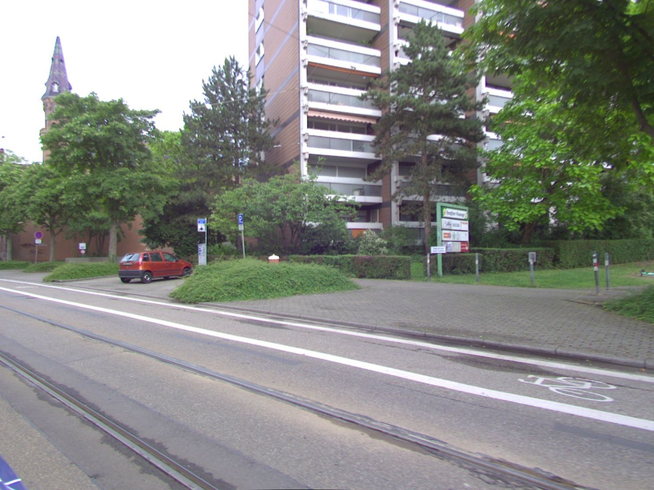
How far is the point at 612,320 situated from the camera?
789 cm

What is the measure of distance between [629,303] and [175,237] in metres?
24.2

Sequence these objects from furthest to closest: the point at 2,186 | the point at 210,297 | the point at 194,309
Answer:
the point at 2,186 → the point at 210,297 → the point at 194,309

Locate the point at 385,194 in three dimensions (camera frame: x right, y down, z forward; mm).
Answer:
(3706, -3126, 26475)

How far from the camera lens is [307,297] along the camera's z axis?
478 inches

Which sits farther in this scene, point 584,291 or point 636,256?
point 636,256

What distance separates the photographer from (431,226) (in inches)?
937

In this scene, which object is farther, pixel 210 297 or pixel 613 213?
pixel 613 213

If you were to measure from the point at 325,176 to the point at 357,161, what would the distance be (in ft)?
7.60

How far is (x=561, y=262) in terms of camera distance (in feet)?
65.0

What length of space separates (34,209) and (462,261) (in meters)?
29.2

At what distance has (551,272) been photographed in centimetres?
1799

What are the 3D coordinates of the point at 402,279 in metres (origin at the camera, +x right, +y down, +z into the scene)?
(2.99, 1.34, 16.47)

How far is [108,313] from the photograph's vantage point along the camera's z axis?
9.53 meters

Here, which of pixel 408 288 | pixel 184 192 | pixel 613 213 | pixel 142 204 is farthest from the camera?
pixel 184 192

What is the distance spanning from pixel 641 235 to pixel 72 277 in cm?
3017

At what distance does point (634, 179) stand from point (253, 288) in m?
17.2

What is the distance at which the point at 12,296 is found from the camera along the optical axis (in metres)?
13.7

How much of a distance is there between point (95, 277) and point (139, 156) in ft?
24.0

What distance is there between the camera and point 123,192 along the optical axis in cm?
2142

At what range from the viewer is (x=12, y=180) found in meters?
37.1

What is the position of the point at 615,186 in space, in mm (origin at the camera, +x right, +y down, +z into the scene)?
(14945, -2943, 22104)
